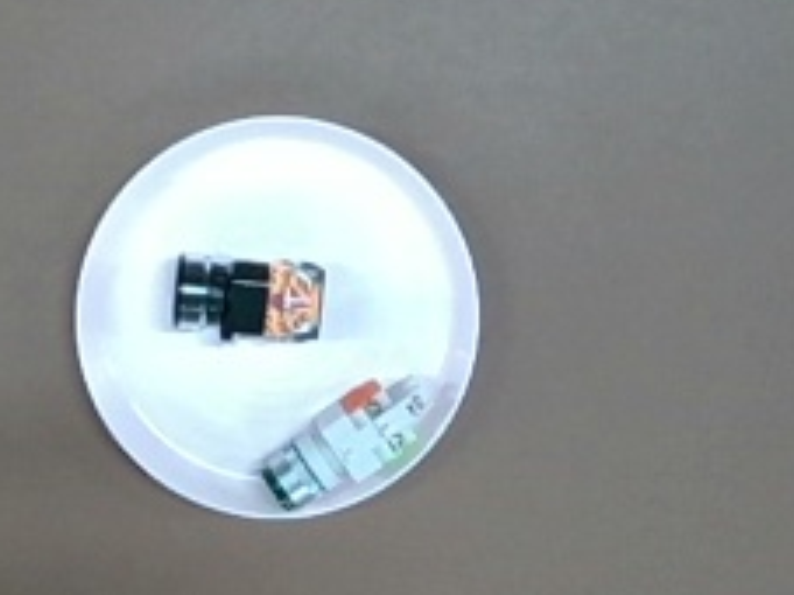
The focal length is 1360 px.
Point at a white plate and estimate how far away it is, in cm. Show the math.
Position in the image: (194, 407)
Edge pixels: (78, 316), (477, 316)
Size in pixels = 477 − 78 = 399 px
Actual size ≈ 18.4 cm
Depth = focal length × actual size ÷ size in pixels = 1360 × 18.4 ÷ 399 = 62.7 cm
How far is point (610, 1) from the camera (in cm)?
62.0
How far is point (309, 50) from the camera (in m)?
0.624
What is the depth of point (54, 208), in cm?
63.3
